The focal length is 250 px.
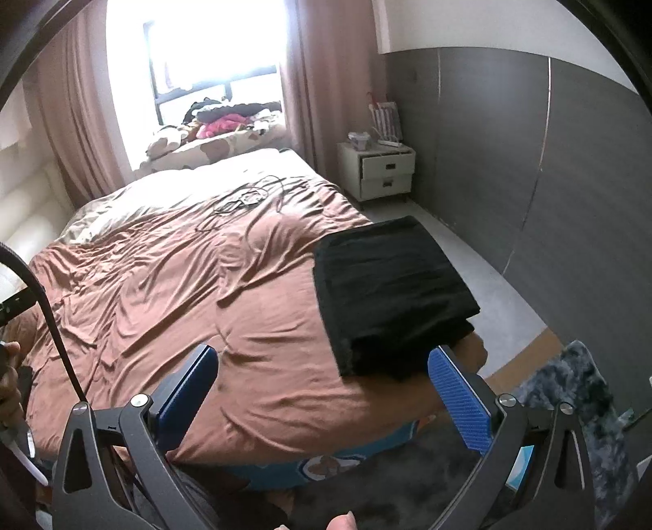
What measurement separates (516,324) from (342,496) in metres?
1.022

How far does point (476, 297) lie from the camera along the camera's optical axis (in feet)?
3.644

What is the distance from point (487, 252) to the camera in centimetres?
131.5

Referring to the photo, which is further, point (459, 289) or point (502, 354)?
point (502, 354)

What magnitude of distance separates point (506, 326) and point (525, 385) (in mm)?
306

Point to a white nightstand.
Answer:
(379,175)

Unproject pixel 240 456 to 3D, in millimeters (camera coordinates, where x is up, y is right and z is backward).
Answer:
(-314, -152, -364)

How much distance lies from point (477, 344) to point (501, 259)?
3.326ft

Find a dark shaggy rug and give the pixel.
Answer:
(595,414)

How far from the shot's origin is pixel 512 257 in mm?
1145

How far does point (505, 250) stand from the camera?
1.177 meters

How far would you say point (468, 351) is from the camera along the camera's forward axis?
48.2 cm

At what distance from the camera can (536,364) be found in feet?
2.586

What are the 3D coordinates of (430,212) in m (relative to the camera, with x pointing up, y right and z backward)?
(0.487, 0.759, -1.746)

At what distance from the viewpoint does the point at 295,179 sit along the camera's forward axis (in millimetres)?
1027

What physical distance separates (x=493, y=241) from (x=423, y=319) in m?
1.165

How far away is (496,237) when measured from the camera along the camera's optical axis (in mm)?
1225
